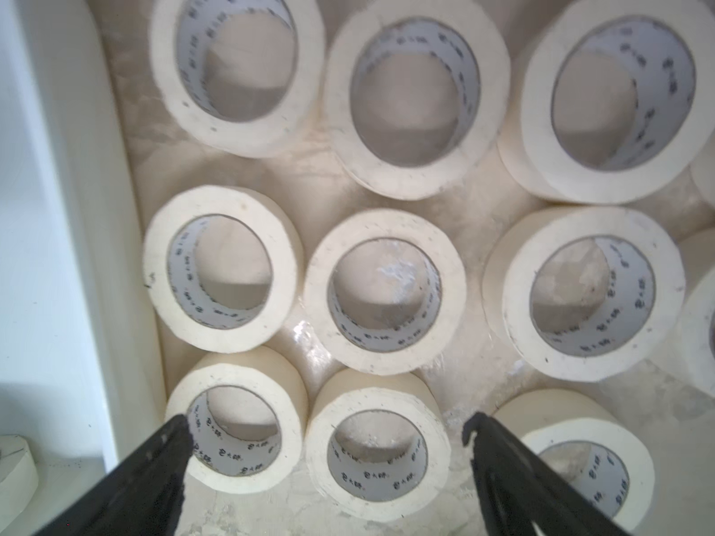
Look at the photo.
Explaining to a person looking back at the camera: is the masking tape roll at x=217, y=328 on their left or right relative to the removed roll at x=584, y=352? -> right
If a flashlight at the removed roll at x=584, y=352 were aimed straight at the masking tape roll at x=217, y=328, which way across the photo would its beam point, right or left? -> left
